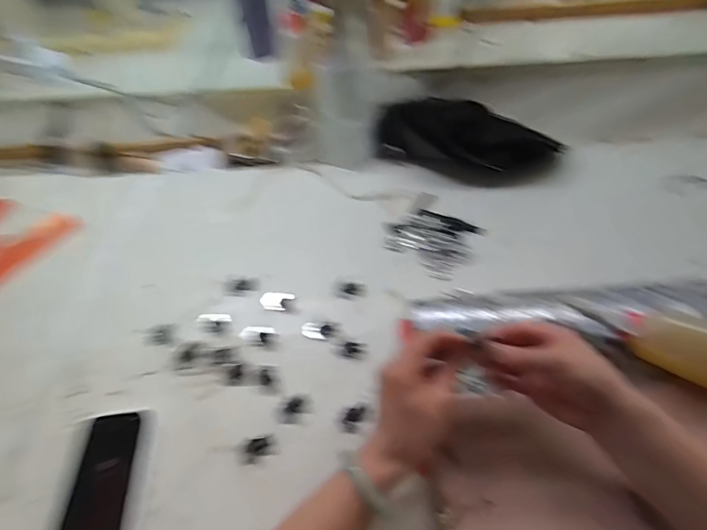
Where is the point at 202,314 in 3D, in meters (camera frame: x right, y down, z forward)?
(-0.203, 0.067, 0.518)

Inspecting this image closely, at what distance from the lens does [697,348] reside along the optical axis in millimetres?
397

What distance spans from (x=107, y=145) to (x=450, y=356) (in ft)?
2.56

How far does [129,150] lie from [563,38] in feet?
3.56

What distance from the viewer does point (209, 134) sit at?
0.78 metres

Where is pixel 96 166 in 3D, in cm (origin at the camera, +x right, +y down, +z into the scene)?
(-50.9, -19.5, 76.0)

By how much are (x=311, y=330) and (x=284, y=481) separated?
172mm

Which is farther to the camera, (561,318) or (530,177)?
(530,177)

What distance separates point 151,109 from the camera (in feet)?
2.49

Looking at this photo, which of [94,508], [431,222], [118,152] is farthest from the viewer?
[118,152]

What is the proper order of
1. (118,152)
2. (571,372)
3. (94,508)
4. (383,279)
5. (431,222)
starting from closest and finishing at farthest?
1. (571,372)
2. (94,508)
3. (383,279)
4. (431,222)
5. (118,152)

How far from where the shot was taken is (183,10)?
88.8 cm

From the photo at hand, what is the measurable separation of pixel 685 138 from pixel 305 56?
0.67m

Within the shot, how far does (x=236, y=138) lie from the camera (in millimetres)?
785

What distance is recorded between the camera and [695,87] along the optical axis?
599 millimetres

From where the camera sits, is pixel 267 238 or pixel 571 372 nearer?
pixel 571 372

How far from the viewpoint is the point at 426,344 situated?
34.6 centimetres

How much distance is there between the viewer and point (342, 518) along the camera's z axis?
306mm

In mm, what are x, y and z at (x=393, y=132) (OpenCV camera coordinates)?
(72, -239, 695)

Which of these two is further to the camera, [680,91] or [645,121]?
[645,121]

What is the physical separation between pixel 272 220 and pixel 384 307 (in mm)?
246

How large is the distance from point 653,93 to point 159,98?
0.97 metres

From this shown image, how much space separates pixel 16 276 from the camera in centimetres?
56.3
